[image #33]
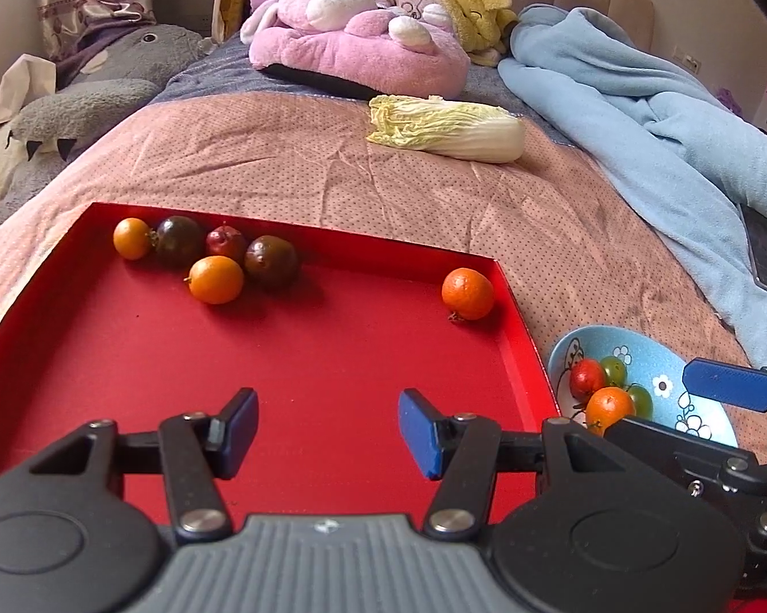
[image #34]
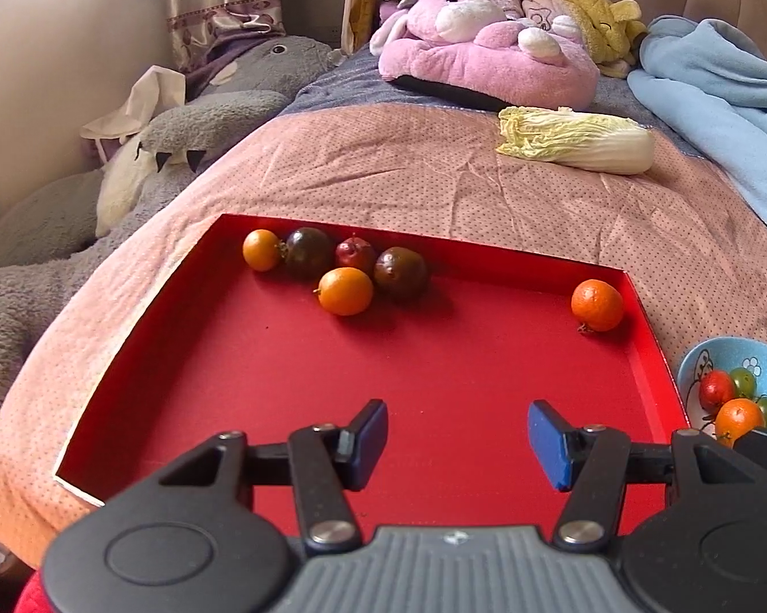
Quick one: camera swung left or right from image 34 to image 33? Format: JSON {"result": "right"}
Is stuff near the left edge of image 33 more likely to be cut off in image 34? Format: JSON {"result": "no"}
